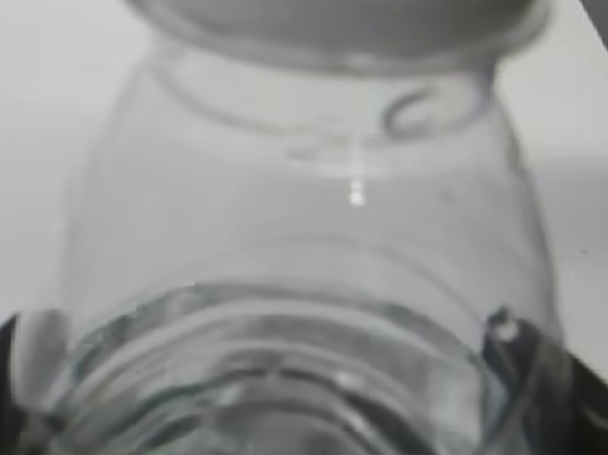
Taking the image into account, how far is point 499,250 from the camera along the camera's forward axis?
309 millimetres

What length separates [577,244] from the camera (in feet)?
1.016

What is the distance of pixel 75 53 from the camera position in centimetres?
43.8

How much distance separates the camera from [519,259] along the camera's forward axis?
305mm

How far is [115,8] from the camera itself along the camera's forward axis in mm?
498

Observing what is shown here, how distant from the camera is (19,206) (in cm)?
31.5

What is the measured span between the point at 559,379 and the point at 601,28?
1.735ft

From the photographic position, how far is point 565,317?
0.905ft

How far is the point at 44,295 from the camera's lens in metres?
0.272

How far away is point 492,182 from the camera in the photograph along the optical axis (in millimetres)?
348

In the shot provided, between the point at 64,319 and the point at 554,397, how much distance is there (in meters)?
0.186

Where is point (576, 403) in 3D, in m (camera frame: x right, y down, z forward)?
(0.028, 0.018, 0.096)

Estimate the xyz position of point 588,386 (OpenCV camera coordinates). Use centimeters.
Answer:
(3.0, 1.7, 10.0)

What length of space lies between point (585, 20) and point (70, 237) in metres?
0.335

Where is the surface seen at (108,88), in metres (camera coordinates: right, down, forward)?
(-0.090, -0.064, 0.404)
